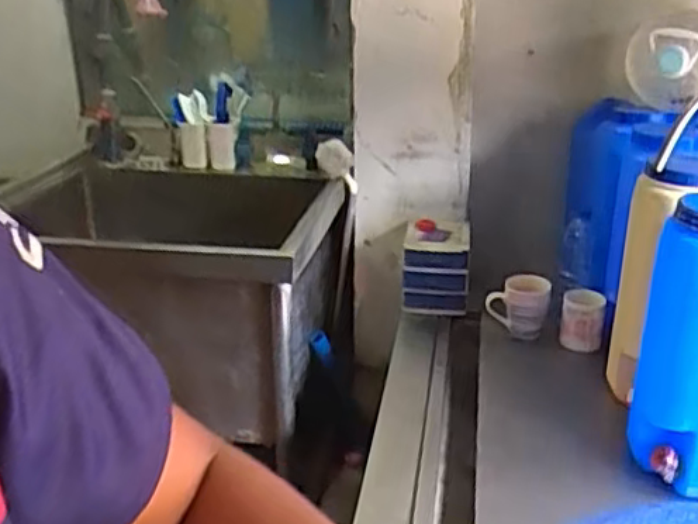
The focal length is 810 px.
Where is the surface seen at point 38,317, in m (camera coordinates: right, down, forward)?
(-0.109, 0.019, 0.289)

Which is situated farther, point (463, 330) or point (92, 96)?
point (92, 96)

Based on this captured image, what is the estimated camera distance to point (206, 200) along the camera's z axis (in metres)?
1.882

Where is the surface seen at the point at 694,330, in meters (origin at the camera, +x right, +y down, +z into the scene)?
(0.448, 0.089, 1.038)

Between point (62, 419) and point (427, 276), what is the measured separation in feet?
4.456

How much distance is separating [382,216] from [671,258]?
2.640 feet

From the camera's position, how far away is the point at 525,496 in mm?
1153

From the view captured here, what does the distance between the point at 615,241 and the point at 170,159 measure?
39.96 inches

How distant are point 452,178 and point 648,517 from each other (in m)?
1.210

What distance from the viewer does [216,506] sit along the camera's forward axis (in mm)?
384

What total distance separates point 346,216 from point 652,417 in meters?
0.829

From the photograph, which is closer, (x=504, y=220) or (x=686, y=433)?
(x=686, y=433)

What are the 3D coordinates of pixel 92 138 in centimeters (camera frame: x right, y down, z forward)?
(-60.5, -29.1, 192.6)

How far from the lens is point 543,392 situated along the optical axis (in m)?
1.485

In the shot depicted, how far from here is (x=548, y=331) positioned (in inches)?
59.14

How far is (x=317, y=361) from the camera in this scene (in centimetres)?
170.3

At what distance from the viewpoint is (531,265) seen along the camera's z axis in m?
1.654

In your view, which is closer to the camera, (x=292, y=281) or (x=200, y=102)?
(x=292, y=281)

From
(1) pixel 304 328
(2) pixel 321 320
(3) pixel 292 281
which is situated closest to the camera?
(3) pixel 292 281

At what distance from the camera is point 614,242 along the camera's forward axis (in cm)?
145.3

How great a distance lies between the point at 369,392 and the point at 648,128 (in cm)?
84.9

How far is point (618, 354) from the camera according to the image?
1.294 meters

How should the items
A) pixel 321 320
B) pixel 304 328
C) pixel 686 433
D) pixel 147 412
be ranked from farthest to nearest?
1. pixel 321 320
2. pixel 304 328
3. pixel 686 433
4. pixel 147 412
